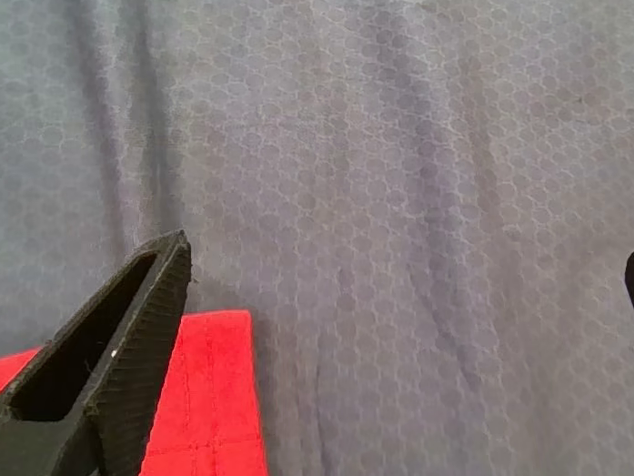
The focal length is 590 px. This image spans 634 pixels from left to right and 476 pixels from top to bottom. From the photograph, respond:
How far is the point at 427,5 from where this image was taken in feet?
0.809

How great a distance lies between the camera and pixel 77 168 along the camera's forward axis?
21.5cm

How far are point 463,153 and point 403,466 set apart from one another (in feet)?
0.382

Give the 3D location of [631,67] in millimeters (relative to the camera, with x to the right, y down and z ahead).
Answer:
(132, -71, 239)

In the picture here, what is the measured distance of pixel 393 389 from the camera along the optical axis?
0.619 ft

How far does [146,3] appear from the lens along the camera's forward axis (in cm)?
24.6

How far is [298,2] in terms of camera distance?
0.812 feet

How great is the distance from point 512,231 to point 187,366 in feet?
0.403

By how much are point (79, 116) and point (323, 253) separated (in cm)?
10.3

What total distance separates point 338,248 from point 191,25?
11.1 centimetres

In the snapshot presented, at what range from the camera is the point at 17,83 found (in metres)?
0.227

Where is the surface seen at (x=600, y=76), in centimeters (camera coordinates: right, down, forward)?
(11.7, -6.6, 23.8)

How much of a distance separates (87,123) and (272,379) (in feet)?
0.379

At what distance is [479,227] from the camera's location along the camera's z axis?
212mm

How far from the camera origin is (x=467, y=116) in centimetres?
22.9

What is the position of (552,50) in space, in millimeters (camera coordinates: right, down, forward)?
(98, -78, 241)

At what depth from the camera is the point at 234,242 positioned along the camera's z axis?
0.207 m

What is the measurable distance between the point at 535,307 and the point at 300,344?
83 millimetres
